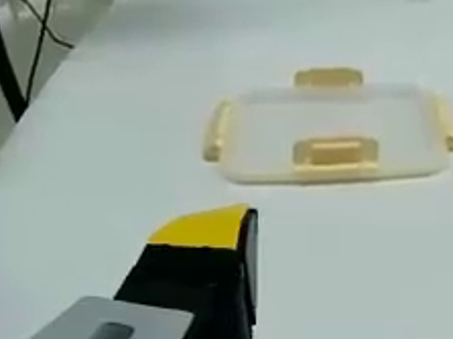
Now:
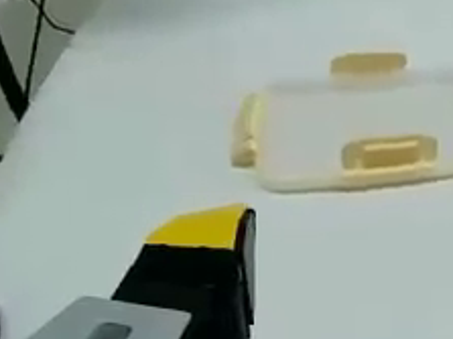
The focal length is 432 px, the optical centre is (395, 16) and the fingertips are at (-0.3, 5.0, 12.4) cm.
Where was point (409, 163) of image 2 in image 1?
[353, 162]
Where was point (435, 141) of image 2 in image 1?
[376, 143]
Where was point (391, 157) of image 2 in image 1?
[336, 155]
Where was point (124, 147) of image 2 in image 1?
[111, 142]
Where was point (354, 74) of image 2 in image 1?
[315, 86]
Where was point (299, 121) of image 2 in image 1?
[263, 125]
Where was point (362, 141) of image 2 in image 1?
[310, 140]
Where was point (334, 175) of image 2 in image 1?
[288, 170]
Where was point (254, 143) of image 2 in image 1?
[221, 141]
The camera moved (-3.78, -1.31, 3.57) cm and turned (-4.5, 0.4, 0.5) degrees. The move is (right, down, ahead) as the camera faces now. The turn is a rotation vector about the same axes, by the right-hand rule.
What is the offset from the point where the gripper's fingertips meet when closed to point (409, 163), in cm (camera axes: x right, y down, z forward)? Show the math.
In image 1: (353, 162)
Lens distortion: small
Corrected for the turn = (353, 162) rotated by (4.5, -0.4, -0.5) degrees = (352, 126)
Disparity in x = 352 - 409 = -57 px
Pixels from centre = 352 - 395 = -43 px
Depth = (focal length · move right - pixels from centre · move ahead) / disparity = (432 · (-3.78) - (-43) · 3.57) / (-57) = (-1632.96 - (-153.51)) / (-57) = -1479.45 / (-57) = 26.0 cm
Right of the camera ≈ 0.9 cm
Down from the camera ≈ 9.2 cm
Offset = (right, down, depth) - fingertips = (0.9, 9.2, 26.0) - (-0.3, 5.0, 12.4) = (1.2, 4.2, 13.6) cm
Would closing now pinch that exact spot? no
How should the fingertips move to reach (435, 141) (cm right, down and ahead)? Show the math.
In image 1: (376, 143)
Lens distortion: small
Corrected for the turn = (376, 143) rotated by (4.5, -0.4, -0.5) degrees = (374, 107)
Disparity in x = 374 - 435 = -61 px
Pixels from centre = 374 - 395 = -21 px
Depth = (focal length · move right - pixels from centre · move ahead) / disparity = (432 · (-3.78) - (-21) · 3.57) / (-61) = (-1632.96 - (-74.97)) / (-61) = -1557.99 / (-61) = 25.5 cm
Right of the camera ≈ 2.5 cm
Down from the camera ≈ 7.6 cm
Offset = (right, down, depth) - fingertips = (2.5, 7.6, 25.5) - (-0.3, 5.0, 12.4) = (2.8, 2.6, 13.1) cm
Would closing now pinch that exact spot? no
